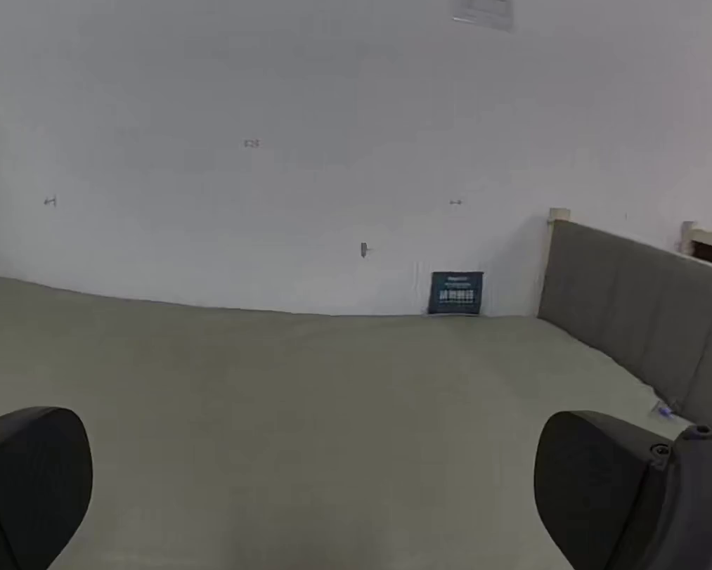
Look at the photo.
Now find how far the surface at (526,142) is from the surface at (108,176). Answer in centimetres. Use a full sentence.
The distance separating the surface at (108,176) and the surface at (526,142) is roughly 127.7 centimetres.

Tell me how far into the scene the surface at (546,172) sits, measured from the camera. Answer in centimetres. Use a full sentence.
Along the camera's viewing axis, the surface at (546,172) is 118.1 centimetres out.

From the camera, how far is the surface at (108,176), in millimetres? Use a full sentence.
Relative to the camera, the surface at (108,176) sits at a depth of 966 millimetres.

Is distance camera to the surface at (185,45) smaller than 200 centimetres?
Yes

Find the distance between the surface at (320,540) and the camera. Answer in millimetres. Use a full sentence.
The range from the camera to the surface at (320,540) is 424 millimetres.

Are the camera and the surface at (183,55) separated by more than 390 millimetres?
Yes

